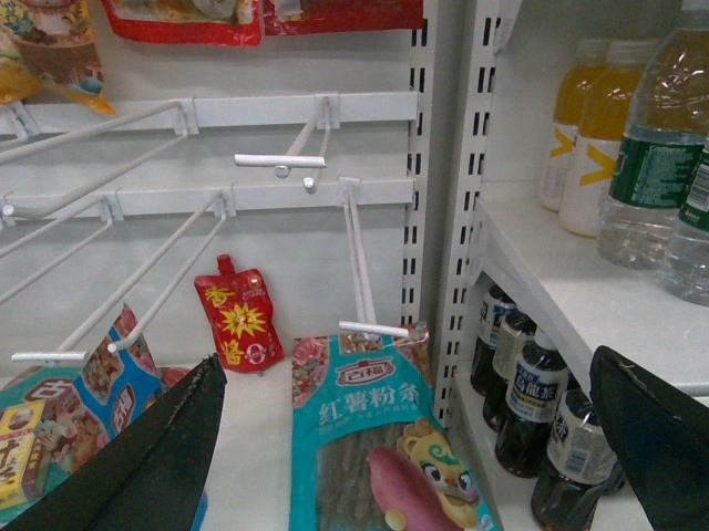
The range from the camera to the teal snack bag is 47 cm.
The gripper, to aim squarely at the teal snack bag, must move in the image down.
